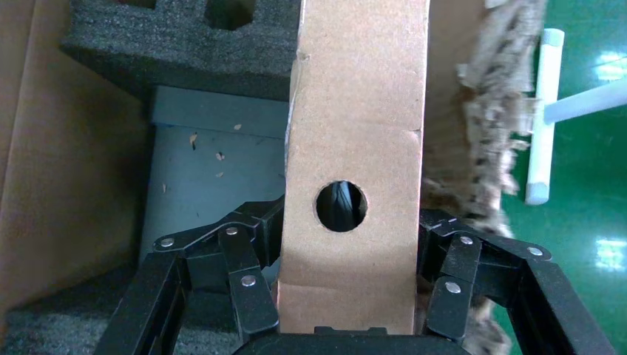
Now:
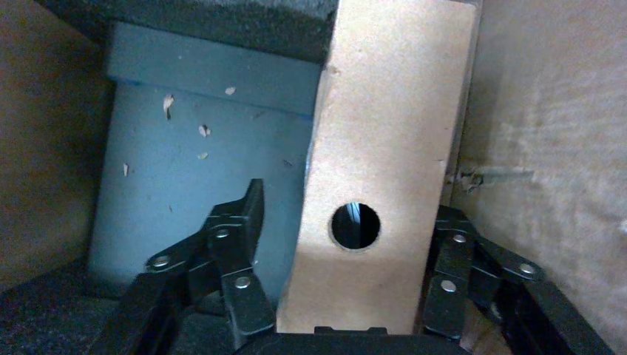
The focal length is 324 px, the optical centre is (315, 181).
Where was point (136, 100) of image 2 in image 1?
[171, 137]
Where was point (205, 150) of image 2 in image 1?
[221, 170]
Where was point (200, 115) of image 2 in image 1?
[217, 145]
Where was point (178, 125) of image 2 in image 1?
[201, 153]
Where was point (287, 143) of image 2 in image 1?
[280, 162]
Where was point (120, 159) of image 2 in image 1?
[160, 181]
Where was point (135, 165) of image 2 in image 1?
[171, 184]
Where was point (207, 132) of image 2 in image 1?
[222, 157]
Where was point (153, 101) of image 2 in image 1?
[182, 138]
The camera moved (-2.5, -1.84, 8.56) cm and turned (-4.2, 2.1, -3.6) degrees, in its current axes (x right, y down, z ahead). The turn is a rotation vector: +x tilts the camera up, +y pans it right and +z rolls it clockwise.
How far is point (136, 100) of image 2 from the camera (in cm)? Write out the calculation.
Same point in image 1: (171, 137)
Lens distortion: small
With the camera's turn undone = (171, 137) rotated by (4.2, -2.1, 3.6) degrees = (158, 102)
Disparity in x = 158 - 136 = 22 px
Pixels from centre = 158 - 315 = -157 px
Depth = (focal length * move right - pixels from centre * move ahead) / disparity = (324 * (-2.5) - (-157) * 8.56) / 22 = (-810 - (-1343.92)) / 22 = 533.92 / 22 = 24.3 cm
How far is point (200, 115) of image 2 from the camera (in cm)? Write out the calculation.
Same point in image 1: (217, 145)
Lens distortion: small
With the camera's turn undone = (217, 145) rotated by (4.2, -2.1, 3.6) degrees = (206, 114)
Disparity in x = 206 - 200 = 6 px, too small to triangulate
Depth by eye ~ 24.6 cm
